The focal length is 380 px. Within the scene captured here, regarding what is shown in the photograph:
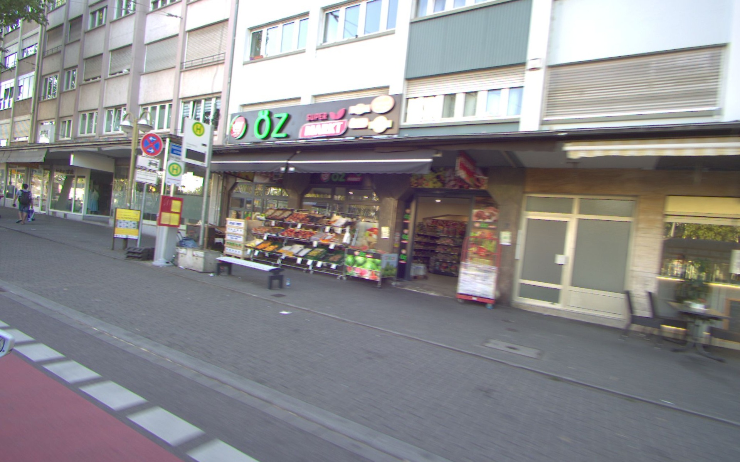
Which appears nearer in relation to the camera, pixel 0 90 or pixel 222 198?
pixel 222 198

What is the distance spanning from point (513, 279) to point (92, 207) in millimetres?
22686

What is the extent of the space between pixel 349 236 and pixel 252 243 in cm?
383

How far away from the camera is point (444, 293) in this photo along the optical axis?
385 inches

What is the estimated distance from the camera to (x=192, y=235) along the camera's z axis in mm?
13382

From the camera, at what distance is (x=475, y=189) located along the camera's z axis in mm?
9545

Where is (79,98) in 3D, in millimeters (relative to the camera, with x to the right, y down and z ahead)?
(-16045, -7560, 20887)

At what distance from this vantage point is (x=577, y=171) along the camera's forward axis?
27.3 feet

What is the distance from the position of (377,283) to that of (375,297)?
6.30 feet

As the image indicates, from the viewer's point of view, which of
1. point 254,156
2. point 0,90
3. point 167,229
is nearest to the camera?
point 167,229

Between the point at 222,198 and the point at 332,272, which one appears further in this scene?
the point at 222,198

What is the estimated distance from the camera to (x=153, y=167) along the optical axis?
10.1m

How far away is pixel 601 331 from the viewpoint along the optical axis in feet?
24.3

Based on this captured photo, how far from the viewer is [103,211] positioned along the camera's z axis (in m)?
25.3

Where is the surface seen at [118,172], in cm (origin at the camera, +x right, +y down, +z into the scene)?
(-1445, -377, 2168)

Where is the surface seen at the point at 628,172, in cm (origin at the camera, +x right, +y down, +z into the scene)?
(537, -139, 795)

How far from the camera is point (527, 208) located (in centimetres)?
909

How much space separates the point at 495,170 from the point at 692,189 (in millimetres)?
3790

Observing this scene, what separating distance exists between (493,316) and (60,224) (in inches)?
793

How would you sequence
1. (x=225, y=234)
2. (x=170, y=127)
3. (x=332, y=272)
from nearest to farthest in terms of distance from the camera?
(x=332, y=272)
(x=225, y=234)
(x=170, y=127)

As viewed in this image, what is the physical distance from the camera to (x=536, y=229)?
9.02 meters

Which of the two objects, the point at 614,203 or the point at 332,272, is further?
the point at 332,272

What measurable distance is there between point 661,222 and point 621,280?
1.34 m
